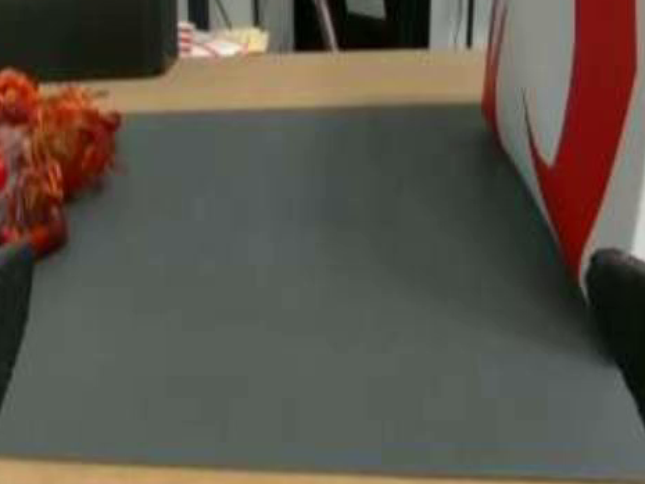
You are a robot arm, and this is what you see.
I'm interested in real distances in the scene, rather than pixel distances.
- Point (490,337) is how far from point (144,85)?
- 0.505m
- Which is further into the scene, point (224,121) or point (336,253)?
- point (224,121)
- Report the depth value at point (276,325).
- 0.310m
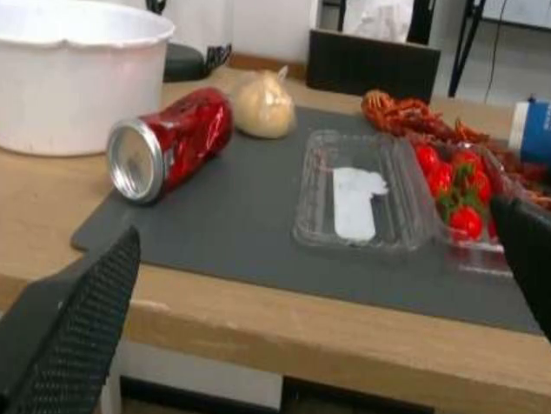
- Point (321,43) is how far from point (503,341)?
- 0.540m
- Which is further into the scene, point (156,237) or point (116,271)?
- point (156,237)
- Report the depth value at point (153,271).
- 0.294m
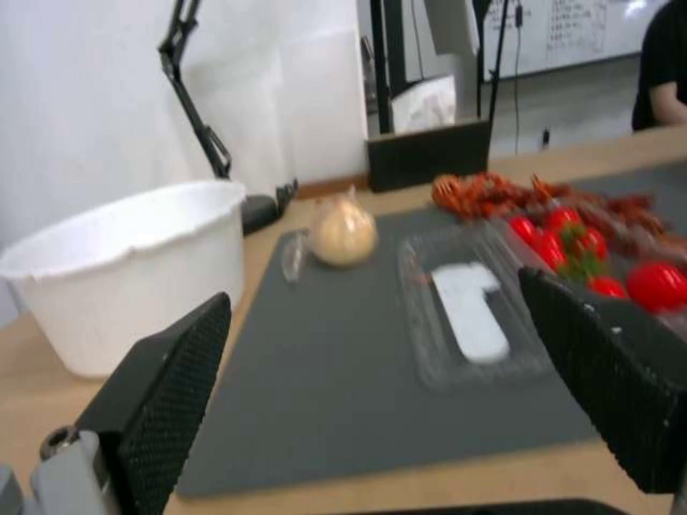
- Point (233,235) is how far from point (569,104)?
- 3.023m
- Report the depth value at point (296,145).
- 0.721m
